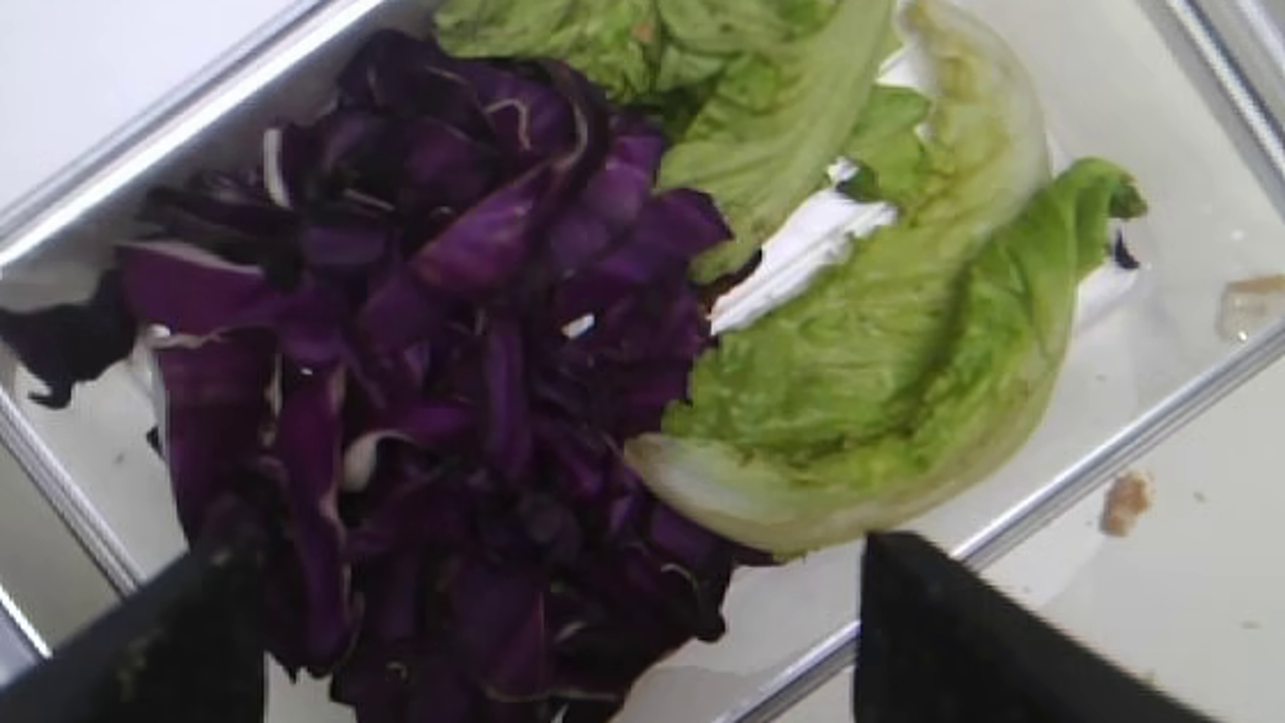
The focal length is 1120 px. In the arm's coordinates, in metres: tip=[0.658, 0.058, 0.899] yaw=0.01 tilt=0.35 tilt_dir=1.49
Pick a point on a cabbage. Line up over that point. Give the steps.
Cabbage: at (434, 409)
Spot straight below the gripper: (540, 501)
Gap right in the image ~ -0.019 m
Gap up in the image ~ 0.016 m
Image right, in the arm's axes = (cos(yaw), sin(yaw)) = (cos(0.01), sin(0.01)) = (1.000, 0.010)
Image up, in the arm's axes = (-sin(yaw), cos(yaw)) = (-0.010, 1.000)
Move = gap right * image right + gap up * image up = -0.019 * (1.000, 0.010) + 0.016 * (-0.010, 1.000) = (-0.019, 0.016) m
Target = tip + move = (0.658, 0.058) + (-0.019, 0.016) = (0.639, 0.074) m
Distance to move = sqrt((-0.019)**2 + 0.016**2) = 0.025 m
Lined up before moving (within 0.02 m)? 0.025 >= 0.02, so no
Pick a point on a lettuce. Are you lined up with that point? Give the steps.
Lettuce: at (850, 317)
Spot straight below the gripper: (540, 501)
Gap right in the image ~ 0.058 m
Gap up in the image ~ 0.032 m
Image right, in the arm's axes = (cos(yaw), sin(yaw)) = (cos(0.01), sin(0.01)) = (1.000, 0.010)
Image up, in the arm's axes = (-sin(yaw), cos(yaw)) = (-0.010, 1.000)
Move = gap right * image right + gap up * image up = 0.058 * (1.000, 0.010) + 0.032 * (-0.010, 1.000) = (0.058, 0.033) m
Target = tip + move = (0.658, 0.058) + (0.058, 0.033) = (0.716, 0.091) m
Distance to move = sqrt(0.058**2 + 0.033**2) = 0.067 m
Lined up (within 0.02 m)? 0.067 >= 0.02, so no
